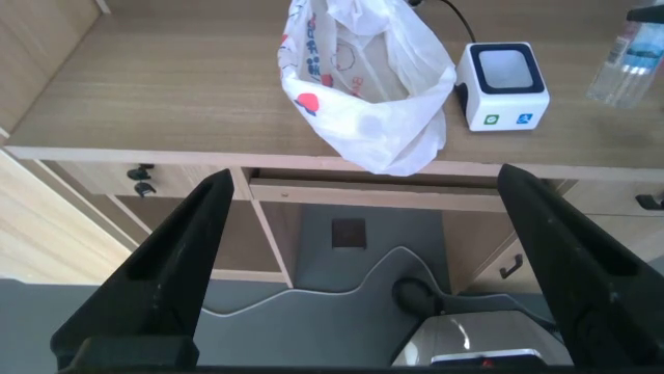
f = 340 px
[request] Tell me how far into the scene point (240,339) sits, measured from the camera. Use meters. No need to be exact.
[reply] 1.00 m from the camera.
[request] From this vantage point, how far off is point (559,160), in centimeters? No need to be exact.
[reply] 45 cm from the camera.
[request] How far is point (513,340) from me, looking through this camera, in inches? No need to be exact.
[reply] Its depth is about 30 in.
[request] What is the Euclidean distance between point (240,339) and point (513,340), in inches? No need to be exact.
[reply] Just about 28 in.
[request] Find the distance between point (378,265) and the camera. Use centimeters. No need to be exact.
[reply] That's 110 cm.
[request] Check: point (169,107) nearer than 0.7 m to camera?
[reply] yes
